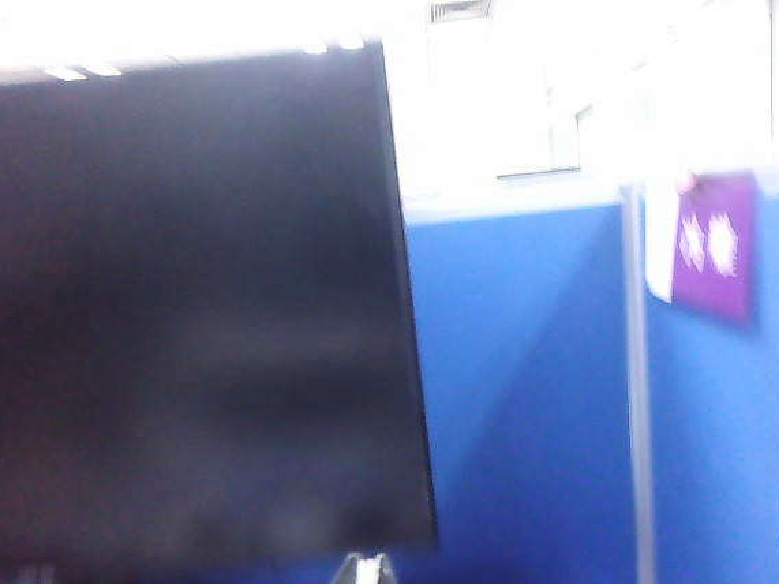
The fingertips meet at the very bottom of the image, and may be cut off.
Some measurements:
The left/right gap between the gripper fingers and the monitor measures 15.9 cm left.
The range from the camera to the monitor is 44.8 cm.
